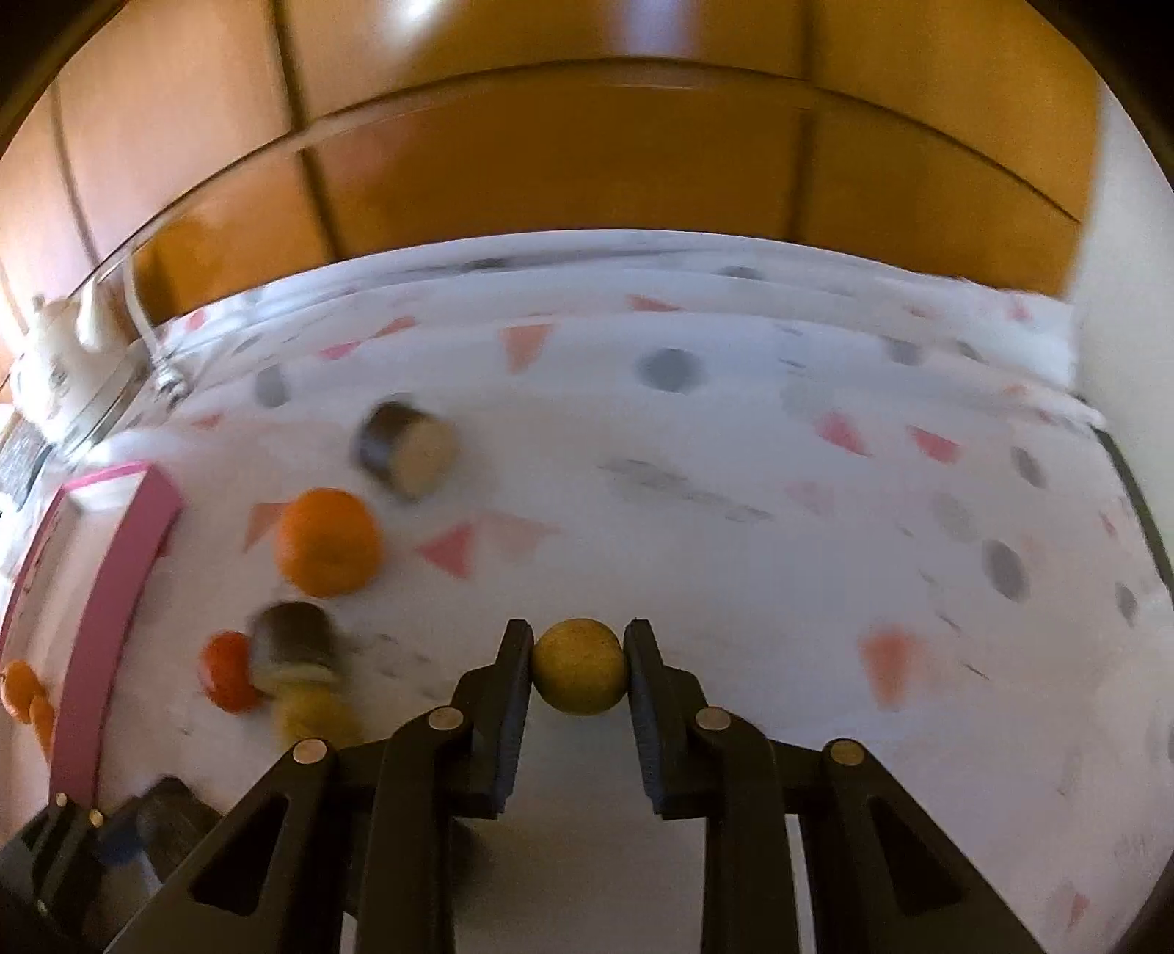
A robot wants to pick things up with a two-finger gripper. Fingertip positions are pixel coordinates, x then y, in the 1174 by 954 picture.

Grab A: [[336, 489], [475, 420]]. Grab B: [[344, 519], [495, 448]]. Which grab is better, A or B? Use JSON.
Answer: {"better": "A", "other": "slips"}

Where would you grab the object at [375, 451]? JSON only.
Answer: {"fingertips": [[344, 494], [473, 428]]}

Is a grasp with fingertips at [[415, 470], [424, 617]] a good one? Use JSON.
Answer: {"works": false, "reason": "misses"}

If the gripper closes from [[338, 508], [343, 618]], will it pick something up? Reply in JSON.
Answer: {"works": true}

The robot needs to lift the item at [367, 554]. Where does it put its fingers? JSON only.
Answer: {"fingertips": [[271, 577], [418, 527]]}

